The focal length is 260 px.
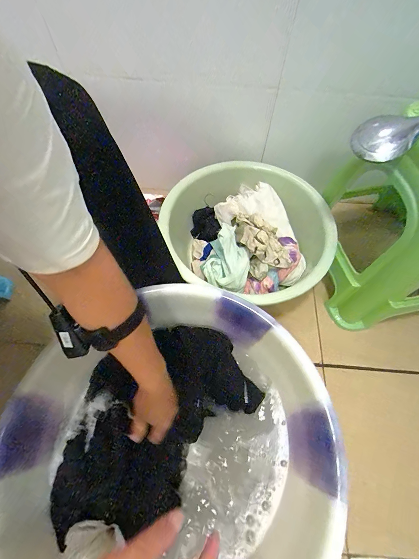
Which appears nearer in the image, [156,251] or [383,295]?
[156,251]

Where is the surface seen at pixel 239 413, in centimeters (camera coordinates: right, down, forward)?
(5.5, 24.3, 46.5)

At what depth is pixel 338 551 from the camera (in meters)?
0.30

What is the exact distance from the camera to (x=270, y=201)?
0.62 metres

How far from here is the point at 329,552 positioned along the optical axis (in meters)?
0.30

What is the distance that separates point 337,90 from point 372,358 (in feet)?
1.67

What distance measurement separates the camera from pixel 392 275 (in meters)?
0.47

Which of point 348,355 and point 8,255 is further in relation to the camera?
point 348,355

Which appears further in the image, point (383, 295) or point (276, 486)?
point (383, 295)

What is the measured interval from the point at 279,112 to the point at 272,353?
50.4cm

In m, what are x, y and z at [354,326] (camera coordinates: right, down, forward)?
(0.324, 0.106, 0.573)

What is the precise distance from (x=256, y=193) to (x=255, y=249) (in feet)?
0.65

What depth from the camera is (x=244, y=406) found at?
0.47 m

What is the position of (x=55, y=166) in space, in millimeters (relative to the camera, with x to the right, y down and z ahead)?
(-128, -94, 214)

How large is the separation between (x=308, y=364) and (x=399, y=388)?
291 millimetres

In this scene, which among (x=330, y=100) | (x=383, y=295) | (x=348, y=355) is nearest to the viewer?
(x=330, y=100)

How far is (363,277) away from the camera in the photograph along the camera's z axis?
51.3 centimetres

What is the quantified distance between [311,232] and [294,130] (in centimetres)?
22.9

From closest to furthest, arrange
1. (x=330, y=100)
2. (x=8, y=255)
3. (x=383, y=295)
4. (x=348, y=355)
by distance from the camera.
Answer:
1. (x=8, y=255)
2. (x=330, y=100)
3. (x=383, y=295)
4. (x=348, y=355)

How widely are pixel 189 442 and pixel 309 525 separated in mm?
197

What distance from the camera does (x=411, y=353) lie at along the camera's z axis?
0.56 m

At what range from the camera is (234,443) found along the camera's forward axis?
0.44 metres

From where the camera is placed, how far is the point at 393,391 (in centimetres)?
53.2
